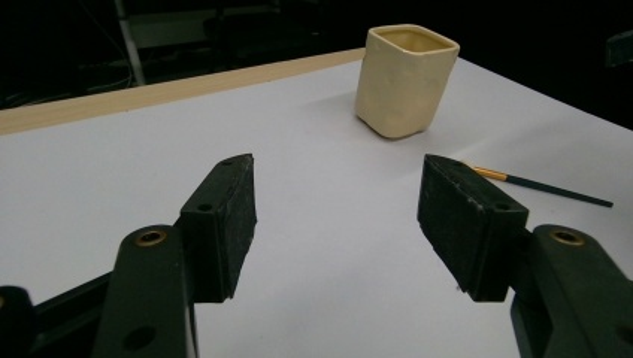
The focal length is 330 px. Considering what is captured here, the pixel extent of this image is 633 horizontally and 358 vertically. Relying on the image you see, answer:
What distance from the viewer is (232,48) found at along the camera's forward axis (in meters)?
1.193

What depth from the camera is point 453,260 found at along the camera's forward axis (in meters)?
0.089

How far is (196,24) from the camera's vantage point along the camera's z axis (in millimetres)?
1675

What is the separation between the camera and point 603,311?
0.169 ft

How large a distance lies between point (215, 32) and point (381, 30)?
107.6 centimetres

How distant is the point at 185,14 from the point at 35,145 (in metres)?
1.554

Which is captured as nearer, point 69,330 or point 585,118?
point 69,330

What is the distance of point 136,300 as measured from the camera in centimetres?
5.6

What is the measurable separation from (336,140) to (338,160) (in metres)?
0.037

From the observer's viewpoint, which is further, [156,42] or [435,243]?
[156,42]

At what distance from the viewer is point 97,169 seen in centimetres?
31.3

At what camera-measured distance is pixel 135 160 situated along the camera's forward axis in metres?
0.329

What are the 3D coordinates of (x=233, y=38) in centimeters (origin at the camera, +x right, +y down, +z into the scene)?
(-30.7, -52.2, 119.1)

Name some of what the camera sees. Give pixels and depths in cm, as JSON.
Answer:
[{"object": "cup", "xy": [406, 78], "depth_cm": 33.9}, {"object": "brush", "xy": [542, 185], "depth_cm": 34.9}]

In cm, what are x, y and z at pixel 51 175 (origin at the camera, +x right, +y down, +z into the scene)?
(-24.9, -0.4, 30.1)

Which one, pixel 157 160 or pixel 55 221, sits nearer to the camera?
pixel 55 221

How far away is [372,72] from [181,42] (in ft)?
5.391

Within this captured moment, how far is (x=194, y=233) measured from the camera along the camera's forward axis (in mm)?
76
